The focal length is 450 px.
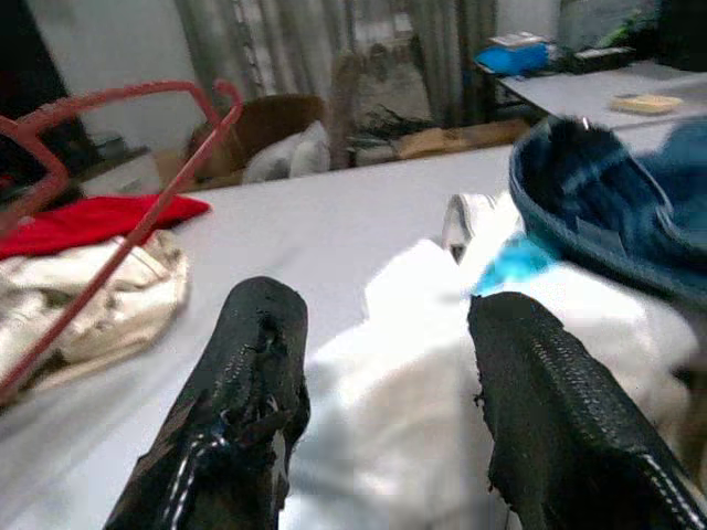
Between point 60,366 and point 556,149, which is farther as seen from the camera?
point 60,366

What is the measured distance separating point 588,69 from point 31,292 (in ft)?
4.172

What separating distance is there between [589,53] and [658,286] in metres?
1.268

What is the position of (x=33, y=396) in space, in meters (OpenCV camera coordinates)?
(-0.240, 0.101, 0.335)

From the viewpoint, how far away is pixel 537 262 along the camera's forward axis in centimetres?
16.5

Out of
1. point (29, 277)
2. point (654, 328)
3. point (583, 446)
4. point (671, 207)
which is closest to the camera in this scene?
point (583, 446)

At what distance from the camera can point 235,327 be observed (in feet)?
0.238

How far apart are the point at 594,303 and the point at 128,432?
277 millimetres

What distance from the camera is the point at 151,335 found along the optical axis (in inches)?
14.81

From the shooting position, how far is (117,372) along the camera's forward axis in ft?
1.139

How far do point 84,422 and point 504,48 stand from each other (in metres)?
1.427

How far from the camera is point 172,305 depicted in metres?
0.417

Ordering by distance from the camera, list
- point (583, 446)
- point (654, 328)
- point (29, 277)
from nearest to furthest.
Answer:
point (583, 446) < point (654, 328) < point (29, 277)

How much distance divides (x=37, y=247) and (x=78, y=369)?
249 millimetres

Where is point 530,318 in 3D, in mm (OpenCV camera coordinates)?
(31, 10, 77)

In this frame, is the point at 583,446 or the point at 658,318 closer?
the point at 583,446

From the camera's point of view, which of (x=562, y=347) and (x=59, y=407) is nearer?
(x=562, y=347)

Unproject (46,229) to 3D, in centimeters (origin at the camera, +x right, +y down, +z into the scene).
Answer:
(-37.4, -4.0, 54.5)

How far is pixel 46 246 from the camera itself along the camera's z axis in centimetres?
52.0

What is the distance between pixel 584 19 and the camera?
1.266 meters

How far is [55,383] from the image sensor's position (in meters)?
0.338

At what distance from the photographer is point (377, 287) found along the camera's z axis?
0.301 meters

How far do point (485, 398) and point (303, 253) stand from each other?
1.327 feet
